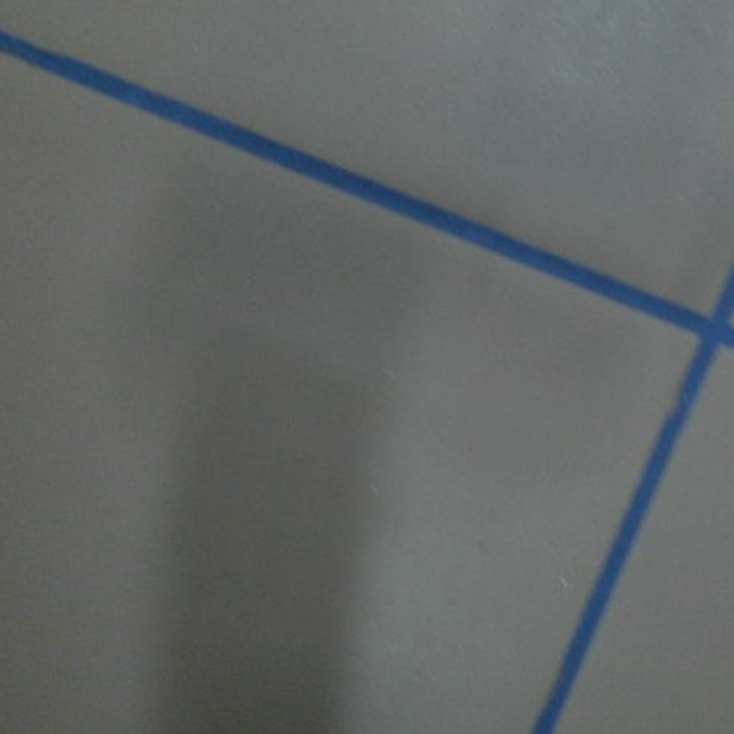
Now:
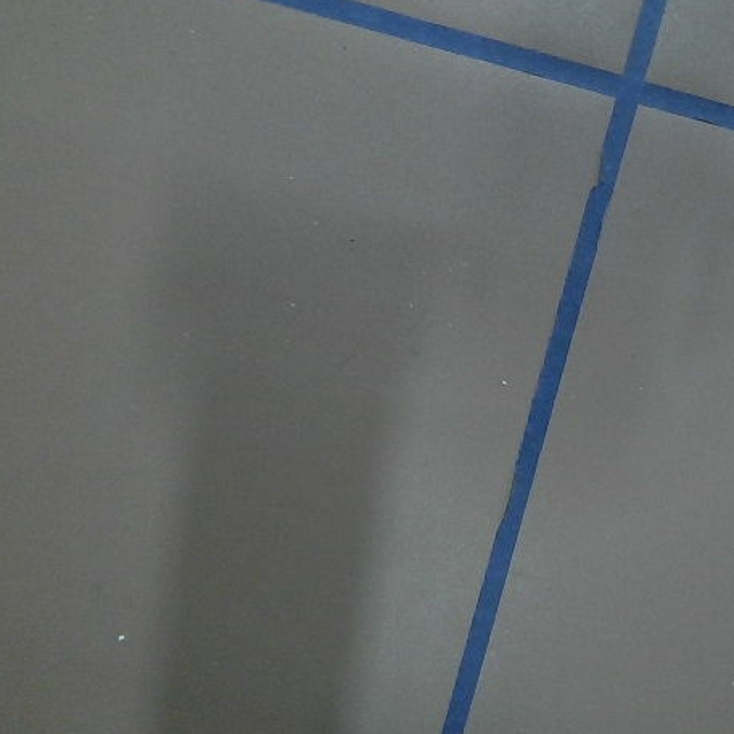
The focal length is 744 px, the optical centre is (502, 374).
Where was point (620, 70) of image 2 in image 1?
[708, 315]
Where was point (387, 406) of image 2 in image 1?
[454, 597]
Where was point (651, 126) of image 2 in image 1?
[730, 364]
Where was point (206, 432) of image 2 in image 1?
[278, 607]
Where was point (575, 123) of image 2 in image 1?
[661, 353]
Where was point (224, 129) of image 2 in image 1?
[333, 324]
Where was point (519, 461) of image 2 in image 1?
[571, 659]
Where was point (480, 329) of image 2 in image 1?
[551, 533]
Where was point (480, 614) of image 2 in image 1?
out of view
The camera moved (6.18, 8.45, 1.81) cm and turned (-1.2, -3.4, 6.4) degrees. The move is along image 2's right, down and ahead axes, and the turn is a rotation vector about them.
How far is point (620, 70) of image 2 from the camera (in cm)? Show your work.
Match in image 1: (708, 315)
Lens distortion: small
With the camera's turn undone = (708, 315) rotated by (1.2, 3.4, -6.4) degrees = (748, 273)
Shift in y = 273 − 70 = 203 px
Pixels from centre = 273 − 374 = -101 px
Depth = (focal length × move down − pixels from centre × move ahead) / shift = (744 × 8.45 − (-101) × 1.81) / 203 = (6286.8 − (-182.81)) / 203 = 6469.61 / 203 = 31.9 cm
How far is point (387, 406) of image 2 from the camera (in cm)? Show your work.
Match in image 1: (454, 597)
Lens distortion: small
With the camera's turn undone = (454, 597) rotated by (1.2, 3.4, -6.4) degrees = (522, 581)
Shift in y = 581 − 406 = 175 px
Pixels from centre = 581 − 374 = 207 px
Depth = (focal length × move down − pixels from centre × move ahead) / shift = (744 × 8.45 − 207 × 1.81) / 175 = (6286.8 − 374.67) / 175 = 5912.13 / 175 = 33.8 cm
